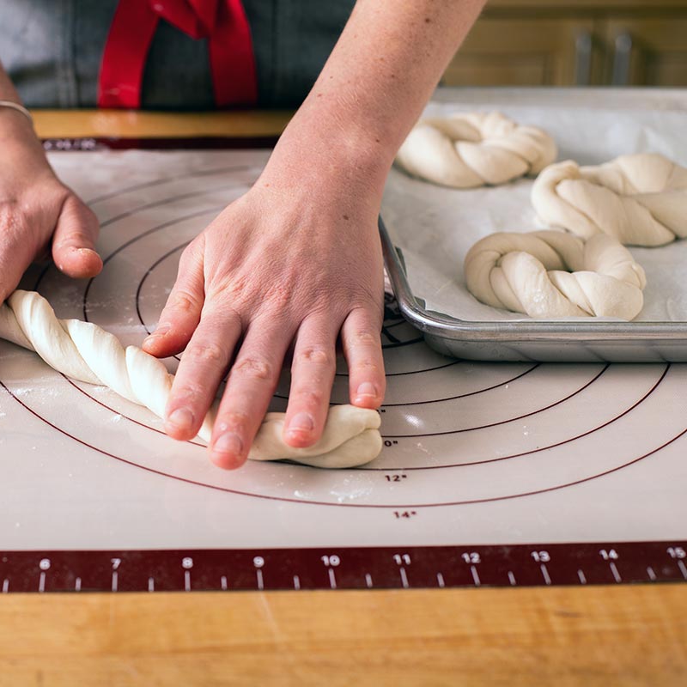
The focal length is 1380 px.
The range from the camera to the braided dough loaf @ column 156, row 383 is fifty-three centimetres.
